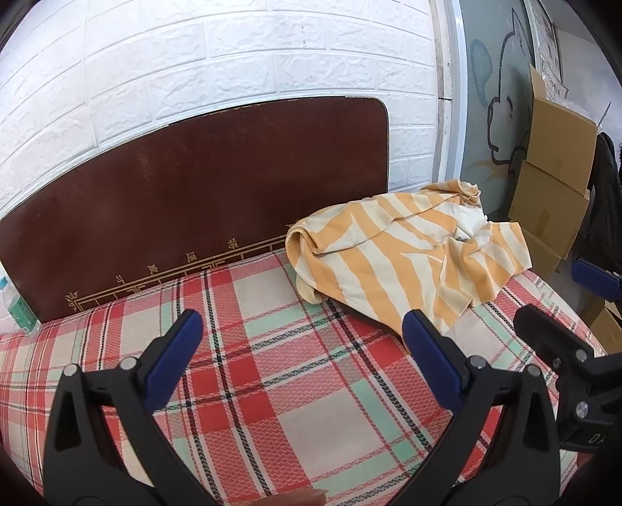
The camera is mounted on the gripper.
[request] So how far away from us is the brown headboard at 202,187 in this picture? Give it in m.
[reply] Around 0.340 m.
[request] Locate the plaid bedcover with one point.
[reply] 272,393
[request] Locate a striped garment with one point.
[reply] 393,257
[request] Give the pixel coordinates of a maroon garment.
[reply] Maroon garment not found.
